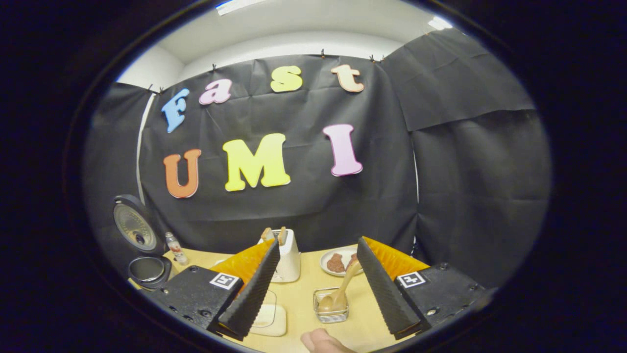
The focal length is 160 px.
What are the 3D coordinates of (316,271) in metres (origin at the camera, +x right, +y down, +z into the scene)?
(0.005, 0.390, 0.501)

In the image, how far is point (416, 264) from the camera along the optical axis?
8.3 cm

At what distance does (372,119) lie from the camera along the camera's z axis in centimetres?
84.3

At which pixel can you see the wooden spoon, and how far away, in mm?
[337, 293], 270 mm

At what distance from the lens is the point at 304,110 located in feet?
2.685

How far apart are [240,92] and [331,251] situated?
1105 millimetres

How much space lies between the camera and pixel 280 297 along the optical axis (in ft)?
1.153

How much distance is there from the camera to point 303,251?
30.27 inches

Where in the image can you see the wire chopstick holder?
(331,314)

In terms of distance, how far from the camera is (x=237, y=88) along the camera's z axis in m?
0.748

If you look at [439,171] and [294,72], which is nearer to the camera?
[439,171]

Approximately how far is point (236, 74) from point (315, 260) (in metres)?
1.306

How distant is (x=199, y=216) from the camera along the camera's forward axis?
2.278ft

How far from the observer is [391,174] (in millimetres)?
843

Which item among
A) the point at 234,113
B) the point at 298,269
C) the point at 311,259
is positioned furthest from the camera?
the point at 234,113

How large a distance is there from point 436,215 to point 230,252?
3.989 ft

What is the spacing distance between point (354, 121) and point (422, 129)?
42.8 cm

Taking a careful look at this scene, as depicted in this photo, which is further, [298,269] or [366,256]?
[298,269]

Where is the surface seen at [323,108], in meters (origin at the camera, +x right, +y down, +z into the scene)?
(0.047, -0.457, 0.813)
